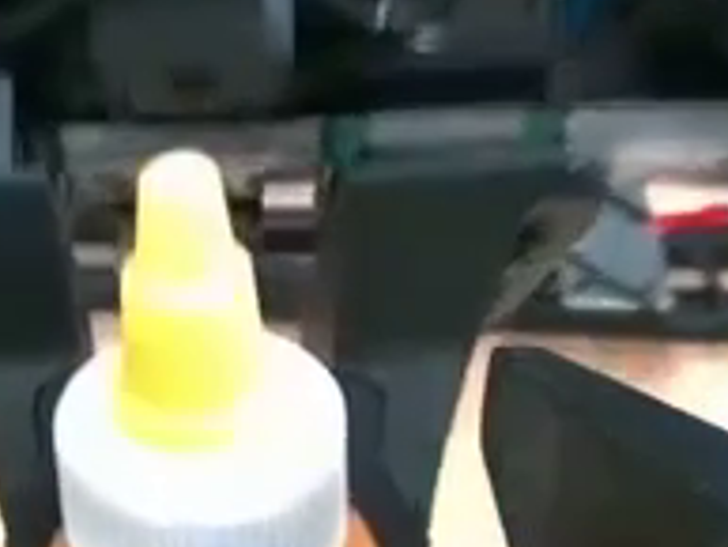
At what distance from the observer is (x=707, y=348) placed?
0.643 m

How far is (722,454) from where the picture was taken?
88 millimetres

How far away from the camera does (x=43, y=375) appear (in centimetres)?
13.8

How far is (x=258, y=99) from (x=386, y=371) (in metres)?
0.034

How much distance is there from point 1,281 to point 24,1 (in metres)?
0.033

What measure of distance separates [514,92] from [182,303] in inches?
2.64

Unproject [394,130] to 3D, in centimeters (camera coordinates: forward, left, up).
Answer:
(15.1, -0.3, 1.7)

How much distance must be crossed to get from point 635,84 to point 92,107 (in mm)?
69

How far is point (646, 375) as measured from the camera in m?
0.630

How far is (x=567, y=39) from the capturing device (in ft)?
0.558

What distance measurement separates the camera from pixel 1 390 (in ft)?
0.448

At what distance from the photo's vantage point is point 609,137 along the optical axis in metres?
0.161

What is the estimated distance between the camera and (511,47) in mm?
151

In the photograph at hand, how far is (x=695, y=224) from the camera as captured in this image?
676 millimetres

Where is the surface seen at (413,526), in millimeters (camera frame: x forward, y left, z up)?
(140, -5, -27)

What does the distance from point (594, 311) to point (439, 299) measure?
0.508 metres

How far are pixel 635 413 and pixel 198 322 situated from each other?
0.034 m

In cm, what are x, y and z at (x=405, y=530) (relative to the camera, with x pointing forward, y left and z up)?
(14.0, -0.4, -2.8)
